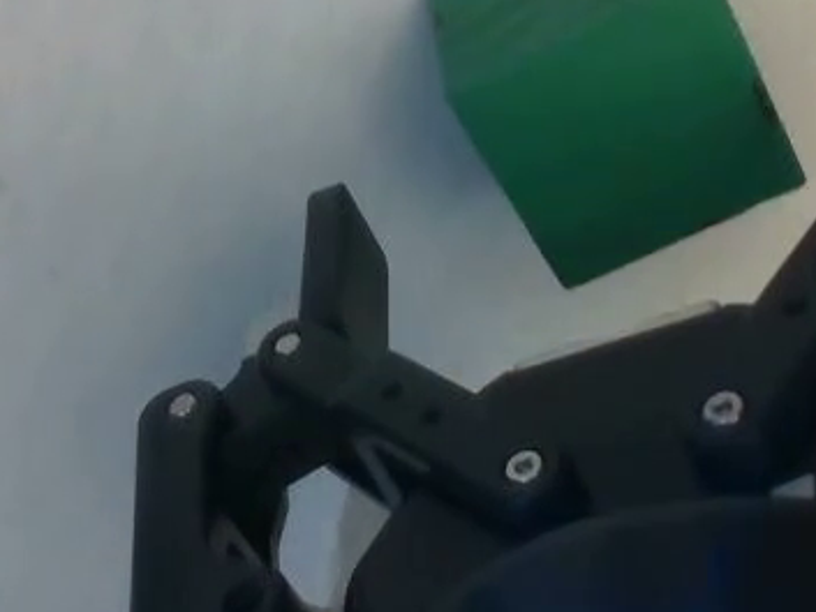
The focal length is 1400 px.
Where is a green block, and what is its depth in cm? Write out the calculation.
Pixel: (606, 88)
Edges: (473, 140), (734, 17)
Span in pixels = √((734 − 473)² + (140 − 17)²) = 289 px
Actual span ≈ 4.7 cm
Depth = focal length × actual span ÷ span in pixels = 1400 × 4.7 ÷ 289 = 22.8 cm
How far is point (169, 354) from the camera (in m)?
0.335
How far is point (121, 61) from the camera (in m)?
0.288
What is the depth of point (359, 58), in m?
0.290
